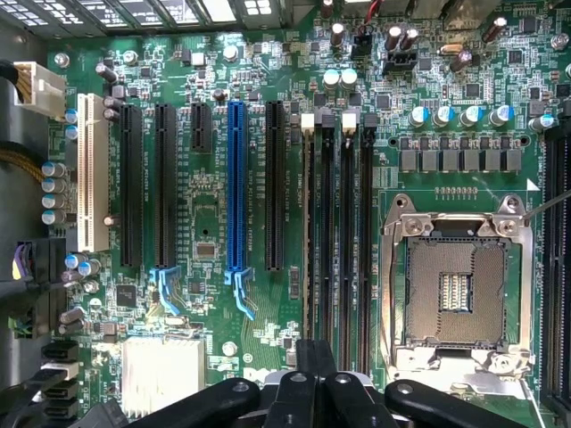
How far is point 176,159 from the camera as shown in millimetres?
199

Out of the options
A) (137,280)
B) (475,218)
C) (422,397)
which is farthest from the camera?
(137,280)

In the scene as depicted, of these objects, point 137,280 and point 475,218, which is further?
point 137,280

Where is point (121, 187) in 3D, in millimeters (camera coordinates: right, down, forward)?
(-90, -17, 194)

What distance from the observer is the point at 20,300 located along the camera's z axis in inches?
5.85

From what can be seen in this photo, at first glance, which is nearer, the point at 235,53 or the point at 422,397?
the point at 422,397

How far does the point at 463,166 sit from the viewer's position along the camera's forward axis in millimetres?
179

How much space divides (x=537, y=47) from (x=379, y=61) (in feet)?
0.263

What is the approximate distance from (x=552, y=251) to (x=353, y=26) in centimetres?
15.6

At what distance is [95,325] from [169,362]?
0.052 m

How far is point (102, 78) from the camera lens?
202 mm

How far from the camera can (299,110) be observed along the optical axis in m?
0.192

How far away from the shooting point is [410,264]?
0.186m

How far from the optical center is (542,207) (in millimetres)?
163

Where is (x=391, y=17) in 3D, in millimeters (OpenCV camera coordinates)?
(57, -107, 186)

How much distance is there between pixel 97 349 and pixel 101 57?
6.73 inches

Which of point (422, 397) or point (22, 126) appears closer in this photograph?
point (422, 397)

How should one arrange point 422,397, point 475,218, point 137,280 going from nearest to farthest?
point 422,397 → point 475,218 → point 137,280

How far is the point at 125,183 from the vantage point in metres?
0.193

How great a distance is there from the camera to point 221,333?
199 mm

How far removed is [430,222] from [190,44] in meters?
0.165

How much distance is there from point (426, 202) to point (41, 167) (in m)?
0.220

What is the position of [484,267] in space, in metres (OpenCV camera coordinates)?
(0.105, 0.026, 0.182)
